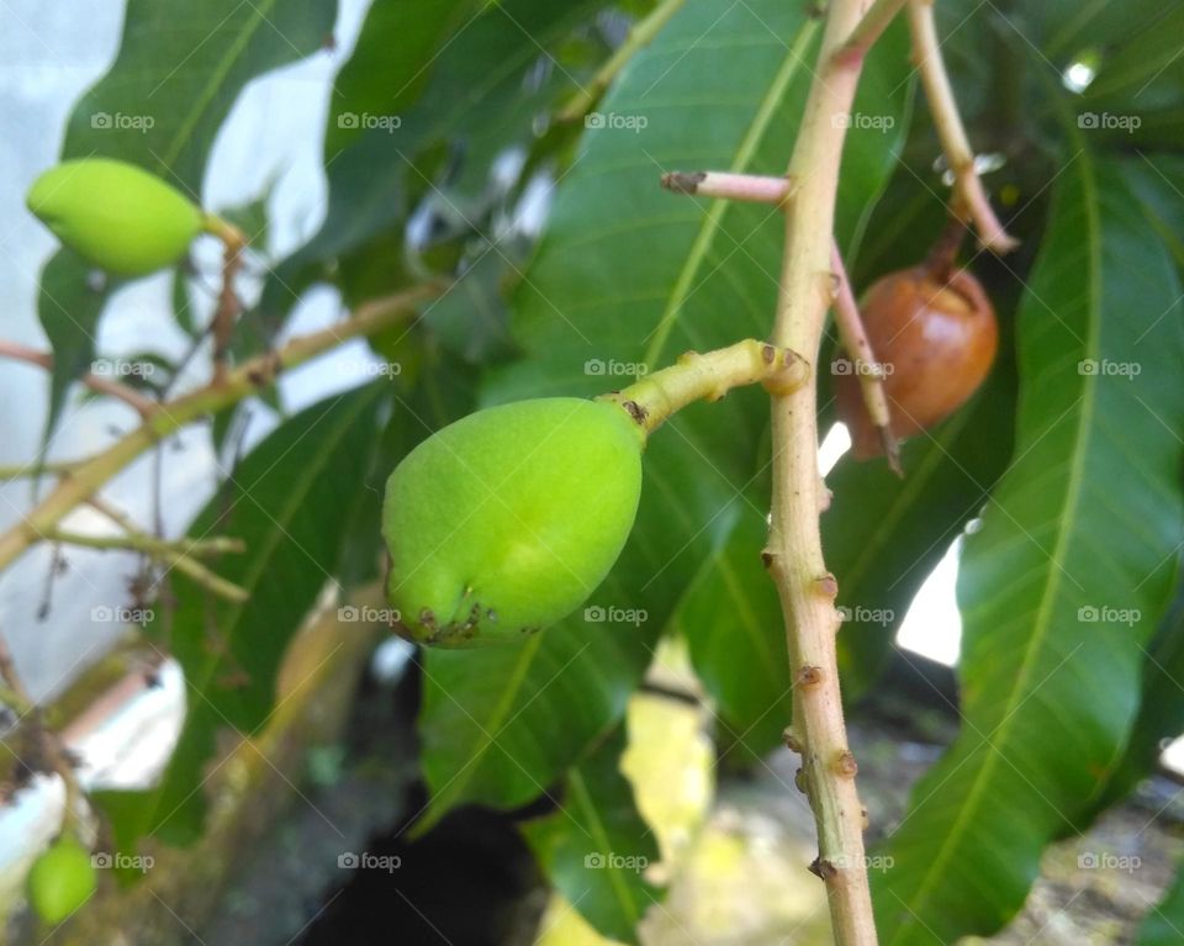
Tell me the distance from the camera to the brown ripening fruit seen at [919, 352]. Approximately 10 inches.
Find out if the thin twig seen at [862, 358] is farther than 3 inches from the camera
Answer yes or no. Yes.
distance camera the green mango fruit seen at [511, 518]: Approximately 6 inches.
